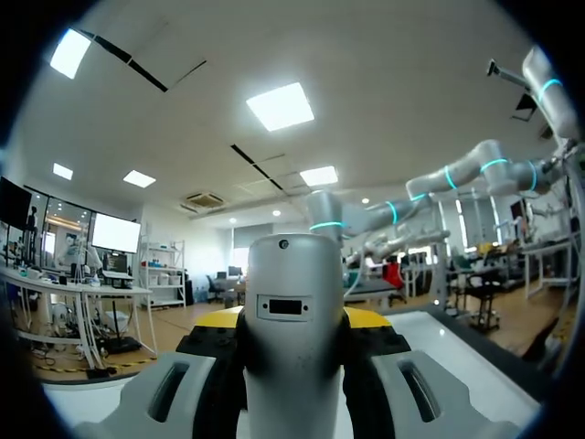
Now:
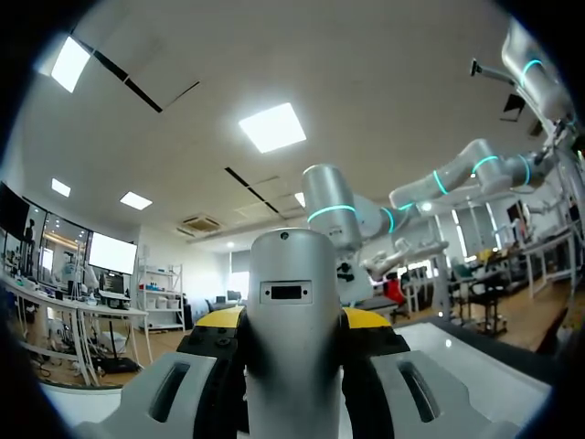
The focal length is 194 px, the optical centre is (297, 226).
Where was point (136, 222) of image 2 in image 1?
[139, 200]
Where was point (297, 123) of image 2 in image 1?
[306, 103]
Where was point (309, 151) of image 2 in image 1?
[317, 131]
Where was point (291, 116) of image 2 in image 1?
[299, 96]
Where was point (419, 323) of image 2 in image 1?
[415, 311]
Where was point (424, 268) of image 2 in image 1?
[424, 254]
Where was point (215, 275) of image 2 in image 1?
[217, 251]
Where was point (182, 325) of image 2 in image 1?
[183, 301]
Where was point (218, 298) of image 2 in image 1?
[219, 274]
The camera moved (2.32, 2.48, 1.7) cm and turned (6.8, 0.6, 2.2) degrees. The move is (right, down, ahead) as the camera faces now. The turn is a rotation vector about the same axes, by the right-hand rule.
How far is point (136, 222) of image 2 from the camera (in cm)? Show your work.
In image 1: (139, 200)
Lens distortion: too large to triangulate
Depth ≈ 362.1 cm
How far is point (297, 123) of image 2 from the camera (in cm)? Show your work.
In image 1: (306, 103)
Lens distortion: too large to triangulate
Depth ≈ 189.2 cm
